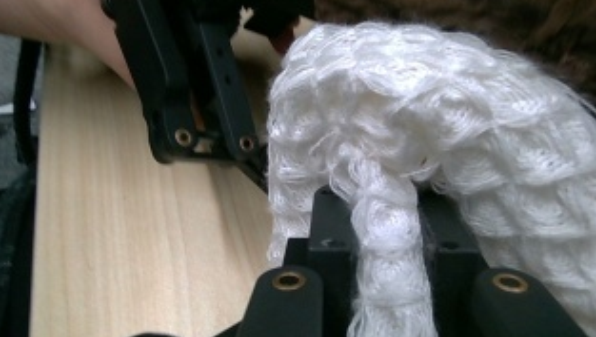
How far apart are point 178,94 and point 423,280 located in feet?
0.335

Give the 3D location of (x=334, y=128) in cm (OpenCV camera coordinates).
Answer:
(0.8, -0.9, 9.4)

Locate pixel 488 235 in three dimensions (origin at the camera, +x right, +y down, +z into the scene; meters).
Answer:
(0.044, 0.016, 0.092)

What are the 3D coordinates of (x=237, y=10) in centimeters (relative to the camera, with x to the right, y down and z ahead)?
(-2.3, -6.0, 16.1)

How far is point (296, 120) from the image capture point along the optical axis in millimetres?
102

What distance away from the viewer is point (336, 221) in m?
0.084

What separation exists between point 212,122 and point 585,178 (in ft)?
0.382

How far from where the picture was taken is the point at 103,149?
215 mm

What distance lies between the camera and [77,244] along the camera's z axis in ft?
0.603

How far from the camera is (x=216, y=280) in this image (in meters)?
0.169

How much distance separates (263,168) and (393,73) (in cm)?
8.1

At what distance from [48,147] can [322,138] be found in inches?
6.98

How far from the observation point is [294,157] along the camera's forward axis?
0.109 m

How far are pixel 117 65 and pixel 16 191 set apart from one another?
13.3 centimetres

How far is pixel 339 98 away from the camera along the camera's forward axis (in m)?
0.090

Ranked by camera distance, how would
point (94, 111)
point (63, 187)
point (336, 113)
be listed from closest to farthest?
point (336, 113)
point (63, 187)
point (94, 111)

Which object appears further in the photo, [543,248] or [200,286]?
[200,286]

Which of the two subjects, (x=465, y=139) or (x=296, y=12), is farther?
(x=296, y=12)

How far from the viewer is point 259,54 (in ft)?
0.830

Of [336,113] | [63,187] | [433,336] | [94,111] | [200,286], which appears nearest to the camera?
[433,336]

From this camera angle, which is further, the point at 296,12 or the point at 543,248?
the point at 296,12

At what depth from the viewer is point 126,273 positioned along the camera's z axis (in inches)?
6.86

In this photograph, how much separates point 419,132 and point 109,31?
0.146m
